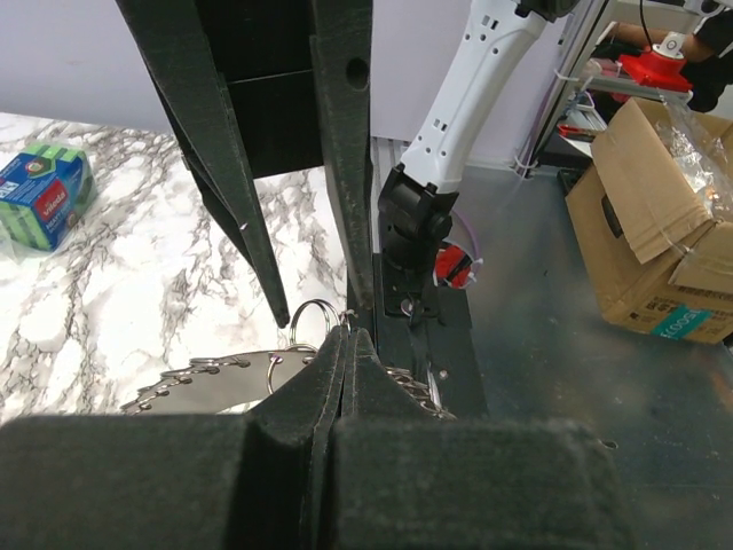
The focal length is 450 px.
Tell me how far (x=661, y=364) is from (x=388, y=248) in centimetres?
39.2

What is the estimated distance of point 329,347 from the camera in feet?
0.40

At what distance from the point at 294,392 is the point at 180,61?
0.10 metres

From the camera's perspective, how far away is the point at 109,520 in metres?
0.03

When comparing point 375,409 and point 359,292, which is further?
point 359,292

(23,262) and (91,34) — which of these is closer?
(23,262)

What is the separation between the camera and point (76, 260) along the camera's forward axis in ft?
1.79

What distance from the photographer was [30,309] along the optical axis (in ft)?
1.61

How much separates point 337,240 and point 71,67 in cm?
51.7

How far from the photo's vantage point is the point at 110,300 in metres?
0.52

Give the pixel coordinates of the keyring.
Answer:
(274, 369)

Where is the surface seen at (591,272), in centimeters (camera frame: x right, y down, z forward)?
(33.1, -1.2, 66.4)

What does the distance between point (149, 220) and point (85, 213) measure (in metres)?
0.08

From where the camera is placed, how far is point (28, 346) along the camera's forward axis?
1.519 ft

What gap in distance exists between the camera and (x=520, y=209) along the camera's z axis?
768 mm

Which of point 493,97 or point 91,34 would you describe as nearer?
point 493,97

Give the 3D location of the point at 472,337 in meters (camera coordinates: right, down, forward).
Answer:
(0.131, 0.072, 0.570)

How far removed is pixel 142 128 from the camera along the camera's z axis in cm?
78.5
